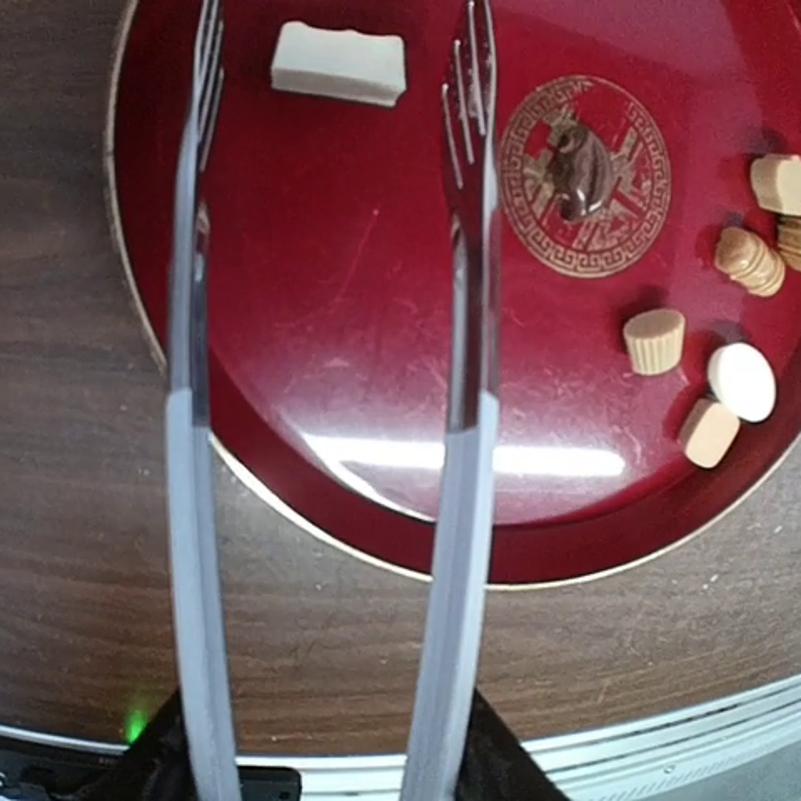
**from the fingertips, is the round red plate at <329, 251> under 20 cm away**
Yes.

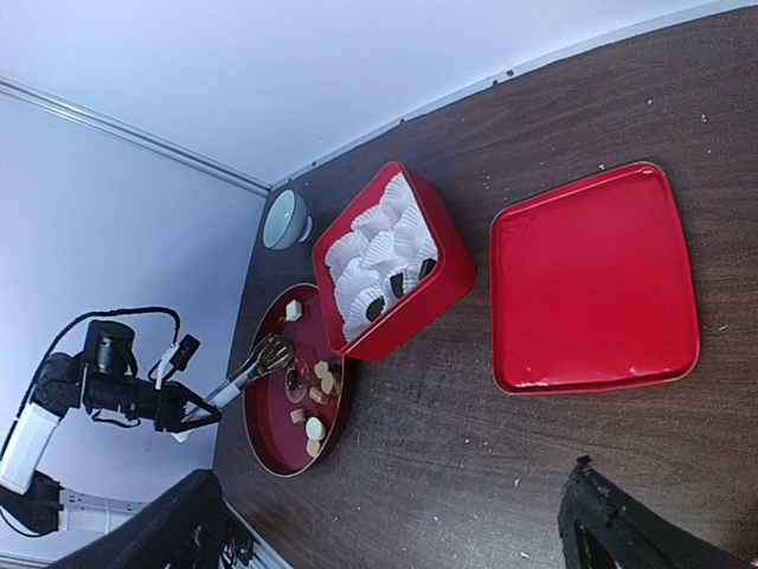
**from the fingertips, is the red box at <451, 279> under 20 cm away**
No.

